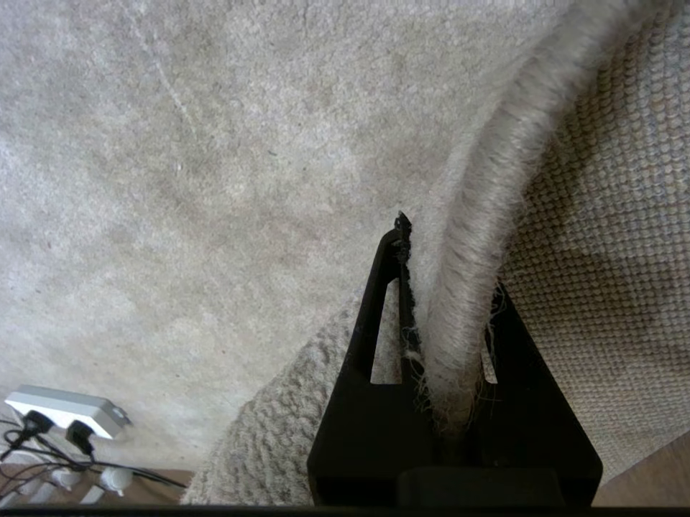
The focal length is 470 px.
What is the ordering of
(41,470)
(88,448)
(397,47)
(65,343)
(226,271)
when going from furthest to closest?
(41,470) > (88,448) > (65,343) > (226,271) > (397,47)

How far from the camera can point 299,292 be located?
1.204 feet

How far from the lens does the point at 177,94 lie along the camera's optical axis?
0.28 metres

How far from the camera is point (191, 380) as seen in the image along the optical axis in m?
0.54

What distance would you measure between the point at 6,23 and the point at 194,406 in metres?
0.43

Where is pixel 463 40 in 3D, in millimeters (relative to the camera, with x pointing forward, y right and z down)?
(206, 53, -98)

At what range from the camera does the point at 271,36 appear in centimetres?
23.5

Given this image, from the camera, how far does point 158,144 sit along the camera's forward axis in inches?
12.37

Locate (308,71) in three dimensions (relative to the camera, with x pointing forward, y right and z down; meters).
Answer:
(0.241, -0.019, -0.096)

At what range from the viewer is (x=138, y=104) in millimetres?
297

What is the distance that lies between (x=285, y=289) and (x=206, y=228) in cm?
7.4

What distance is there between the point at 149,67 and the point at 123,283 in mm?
237

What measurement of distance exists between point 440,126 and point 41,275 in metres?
0.45

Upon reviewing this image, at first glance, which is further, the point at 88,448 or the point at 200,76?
the point at 88,448

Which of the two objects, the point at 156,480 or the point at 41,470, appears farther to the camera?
the point at 41,470

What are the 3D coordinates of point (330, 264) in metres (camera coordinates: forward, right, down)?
(0.334, -0.011, 0.005)

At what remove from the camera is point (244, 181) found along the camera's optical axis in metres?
0.31

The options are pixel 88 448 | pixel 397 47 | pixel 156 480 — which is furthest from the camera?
pixel 156 480

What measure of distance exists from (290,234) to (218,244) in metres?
0.07

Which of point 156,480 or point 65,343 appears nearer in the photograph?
point 65,343

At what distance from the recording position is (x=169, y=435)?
680 mm

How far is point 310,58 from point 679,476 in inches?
18.35

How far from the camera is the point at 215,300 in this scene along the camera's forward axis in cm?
41.5
